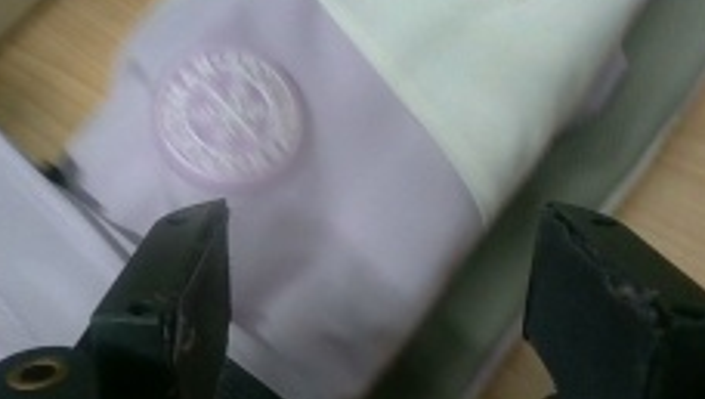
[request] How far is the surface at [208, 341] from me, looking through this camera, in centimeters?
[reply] About 8.4 centimeters from the camera.
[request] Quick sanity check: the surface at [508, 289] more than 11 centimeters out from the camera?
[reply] yes
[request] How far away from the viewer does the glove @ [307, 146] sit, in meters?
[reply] Estimated at 0.131 meters.
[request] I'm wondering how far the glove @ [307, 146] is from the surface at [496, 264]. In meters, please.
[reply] Just about 0.066 meters.
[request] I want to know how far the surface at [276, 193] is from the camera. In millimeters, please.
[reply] 128 millimeters from the camera.
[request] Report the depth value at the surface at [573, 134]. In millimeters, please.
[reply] I'd estimate 178 millimeters.
